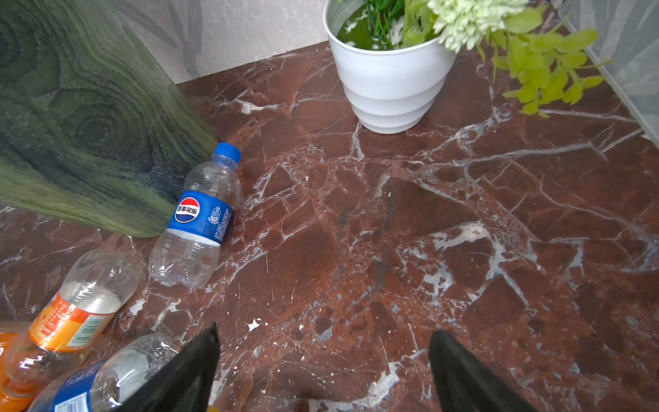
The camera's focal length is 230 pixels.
### L/R offset to the blue label at <202, 215> from the tips, in cm? Answer in a sentence.
My estimate is 12.1 cm left.

### Question for the scene: gripper goes 30 cm ahead in its facing direction — is the blue label at <202, 215> still beyond it?
No.

### how far forward along the approach axis is the orange-label bottle at <65, 329> relative to the finger tips
Use cm. Tell me briefly.
9.4 cm more.

